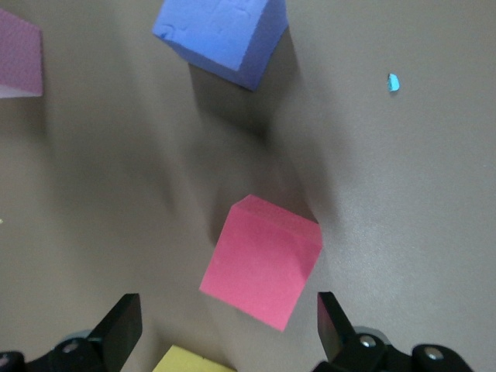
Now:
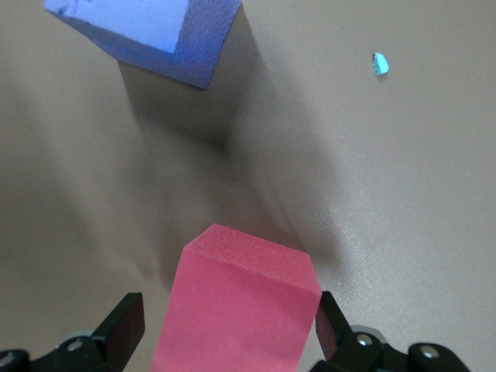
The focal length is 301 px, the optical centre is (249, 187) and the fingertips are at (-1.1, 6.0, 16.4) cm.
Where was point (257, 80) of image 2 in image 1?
[294, 87]
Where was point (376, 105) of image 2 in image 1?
[386, 115]
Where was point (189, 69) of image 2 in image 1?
[244, 78]
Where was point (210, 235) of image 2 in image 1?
[248, 202]
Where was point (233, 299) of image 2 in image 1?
[261, 243]
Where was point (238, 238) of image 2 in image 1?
[267, 206]
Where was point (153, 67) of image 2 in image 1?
[216, 72]
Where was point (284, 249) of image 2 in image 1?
[300, 218]
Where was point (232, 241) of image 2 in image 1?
[263, 207]
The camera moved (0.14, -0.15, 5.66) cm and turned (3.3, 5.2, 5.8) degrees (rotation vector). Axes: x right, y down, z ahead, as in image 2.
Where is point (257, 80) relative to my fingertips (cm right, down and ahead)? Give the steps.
In image 1: (294, 87)
Lens distortion: small
Corrected for the turn = (294, 87) rotated by (-3.3, -5.2, -5.8) degrees = (257, 104)
Disparity in y = 104 - 80 = 24 px
Pixels from centre = 104 - 187 = -83 px
Depth = (focal length * move down - pixels from centre * move ahead) / disparity = (301 * (-0.15) - (-83) * 5.66) / 24 = (-45.15 - (-469.78)) / 24 = 424.63 / 24 = 17.7 cm
Right of the camera = (x - centre x) * depth / focal length = (257 - 249) * 17.7 / 301 = 0.5 cm
Down from the camera = (y - centre y) * depth / focal length = (80 - 187) * 17.7 / 301 = -6.3 cm
From the fingertips = (right, down, depth) - fingertips = (0.5, -6.3, 17.7) - (-1.1, 6.0, 16.4) = (1.6, -12.3, 1.3) cm
Would closing now pinch that exact spot? no
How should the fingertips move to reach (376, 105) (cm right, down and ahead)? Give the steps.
In image 1: (386, 115)
Lens distortion: small
Corrected for the turn = (386, 115) rotated by (-3.3, -5.2, -5.8) degrees = (346, 124)
Disparity in x = 346 - 376 = -30 px
Pixels from centre = 346 - 249 = 97 px
Depth = (focal length * move right - pixels from centre * move ahead) / disparity = (301 * 0.14 - 97 * 5.66) / (-30) = (42.14 - 549.02) / (-30) = -506.88 / (-30) = 16.9 cm
Right of the camera = (x - centre x) * depth / focal length = (376 - 249) * 16.9 / 301 = 7.1 cm
Down from the camera = (y - centre y) * depth / focal length = (105 - 187) * 16.9 / 301 = -4.6 cm
From the fingertips = (right, down, depth) - fingertips = (7.1, -4.6, 16.9) - (-1.1, 6.0, 16.4) = (8.2, -10.6, 0.5) cm
Would closing now pinch that exact spot? no
